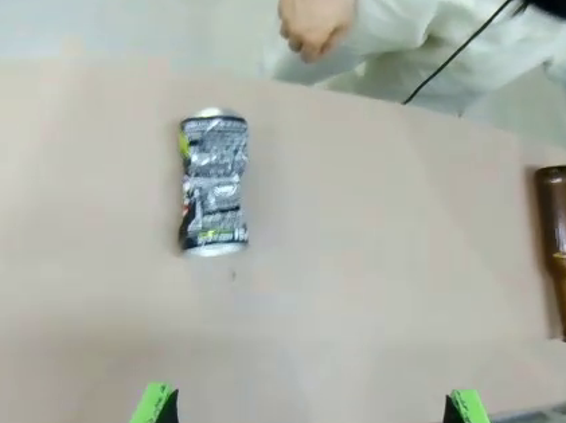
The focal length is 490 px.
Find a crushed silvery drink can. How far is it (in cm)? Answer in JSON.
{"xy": [213, 137], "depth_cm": 34.9}
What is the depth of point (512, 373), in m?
0.479
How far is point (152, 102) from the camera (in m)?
0.376
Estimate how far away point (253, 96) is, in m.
0.402
